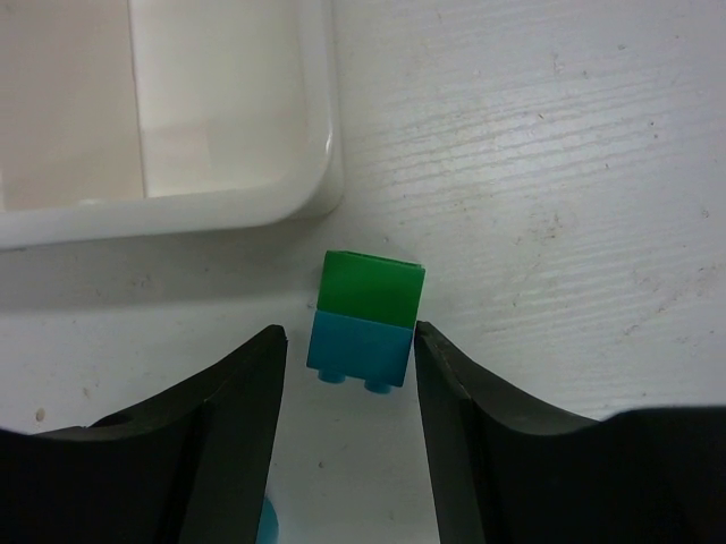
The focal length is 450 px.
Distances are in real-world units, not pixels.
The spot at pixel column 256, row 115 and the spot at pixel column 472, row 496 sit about 15.0 cm from each other.
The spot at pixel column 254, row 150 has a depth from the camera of 17.1 cm.
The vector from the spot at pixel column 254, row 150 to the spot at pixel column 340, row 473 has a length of 13.0 cm.
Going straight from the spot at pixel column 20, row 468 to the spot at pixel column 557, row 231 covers 16.2 cm.
